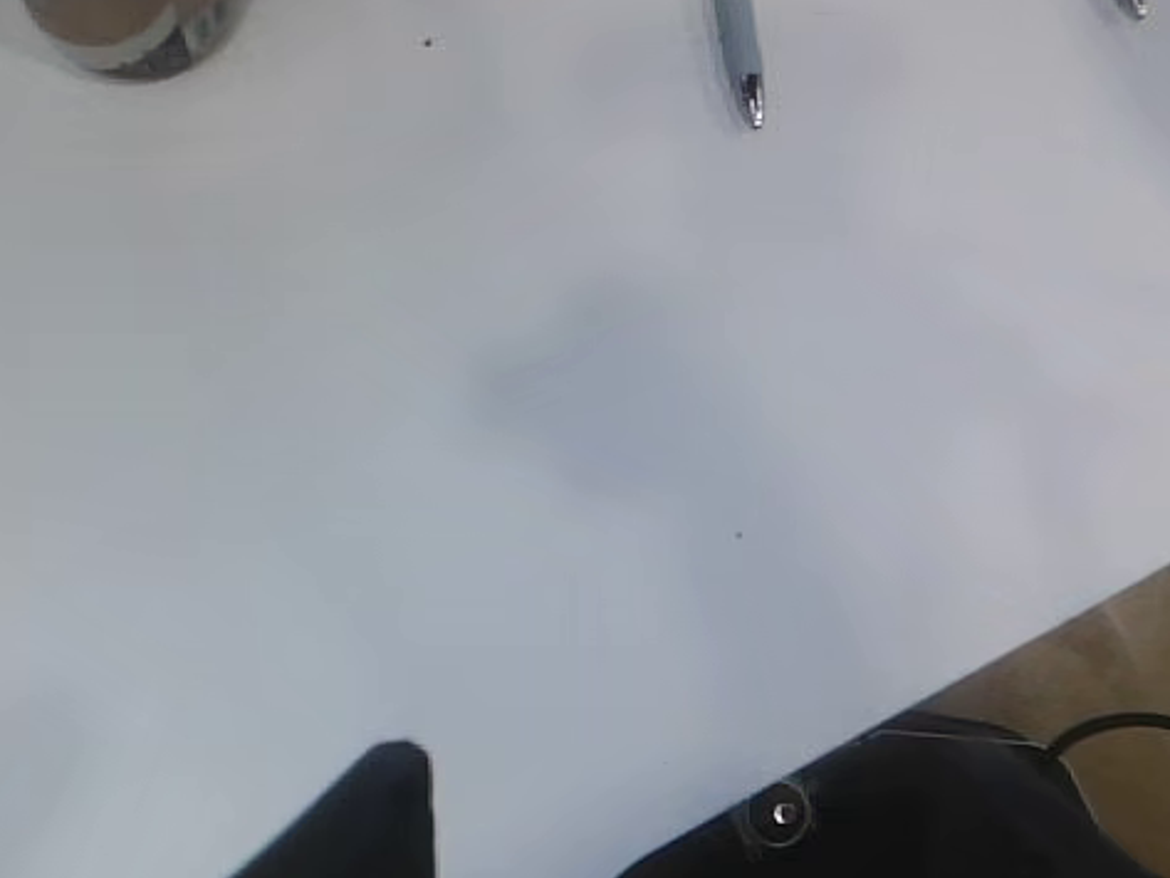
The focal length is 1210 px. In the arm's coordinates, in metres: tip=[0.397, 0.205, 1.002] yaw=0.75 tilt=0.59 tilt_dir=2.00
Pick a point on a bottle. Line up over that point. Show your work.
Bottle: at (132, 16)
Spot straight below the gripper: (505, 770)
Gap right in the image ≈ -0.107 m
Gap up in the image ≈ 0.194 m
Image right, in the arm's axes = (cos(yaw), sin(yaw)) = (cos(0.75), sin(0.75)) = (0.732, 0.682)
Image up, in the arm's axes = (-sin(yaw), cos(yaw)) = (-0.682, 0.732)
Move = gap right * image right + gap up * image up = -0.107 * (0.732, 0.682) + 0.194 * (-0.682, 0.732) = (-0.211, 0.069) m
New position = tip + move = (0.397, 0.205) + (-0.211, 0.069) = (0.186, 0.274) m
Distance to move = sqrt((-0.211)^2 + 0.069^2) = 0.222 m
Lined up before moving (within 0.02 m)? 0.222 >= 0.02, so no
